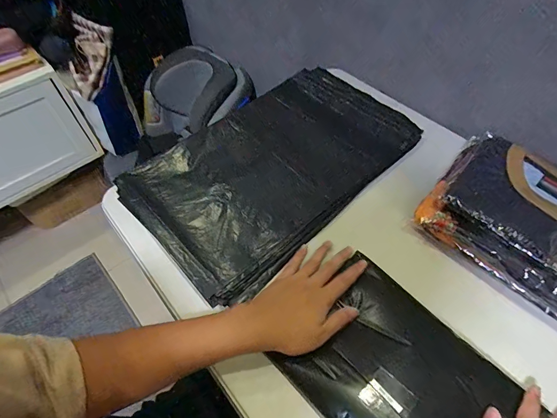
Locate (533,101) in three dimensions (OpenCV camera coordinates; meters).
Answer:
(0.426, -0.179, 0.563)

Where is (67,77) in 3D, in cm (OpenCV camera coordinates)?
(-67.7, -42.3, 107.9)

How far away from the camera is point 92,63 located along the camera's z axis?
1011 millimetres

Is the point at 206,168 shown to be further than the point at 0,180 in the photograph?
No

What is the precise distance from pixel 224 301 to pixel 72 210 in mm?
1281

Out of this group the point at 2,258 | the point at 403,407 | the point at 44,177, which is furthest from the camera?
the point at 2,258

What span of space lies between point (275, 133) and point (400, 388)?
1.467ft

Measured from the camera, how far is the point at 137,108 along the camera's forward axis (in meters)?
1.219

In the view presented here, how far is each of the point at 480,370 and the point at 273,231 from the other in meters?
0.313

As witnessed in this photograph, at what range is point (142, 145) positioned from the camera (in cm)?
134.1

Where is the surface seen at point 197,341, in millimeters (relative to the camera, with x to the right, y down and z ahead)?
(-92, 150, 380)

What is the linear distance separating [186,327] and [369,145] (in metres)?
0.439

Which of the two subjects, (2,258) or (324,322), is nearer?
(324,322)

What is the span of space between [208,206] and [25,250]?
1.280 meters

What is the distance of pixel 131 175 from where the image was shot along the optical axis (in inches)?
22.85

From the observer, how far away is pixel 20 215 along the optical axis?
4.521 ft

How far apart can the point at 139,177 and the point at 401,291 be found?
1.495 ft

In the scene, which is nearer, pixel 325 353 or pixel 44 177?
pixel 325 353

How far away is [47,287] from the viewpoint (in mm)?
1252

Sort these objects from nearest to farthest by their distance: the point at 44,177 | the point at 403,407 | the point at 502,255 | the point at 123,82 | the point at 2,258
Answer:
1. the point at 403,407
2. the point at 502,255
3. the point at 123,82
4. the point at 44,177
5. the point at 2,258

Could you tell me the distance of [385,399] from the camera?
14.38 inches

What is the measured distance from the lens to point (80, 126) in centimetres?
114.1

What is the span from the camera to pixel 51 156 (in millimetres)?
1135
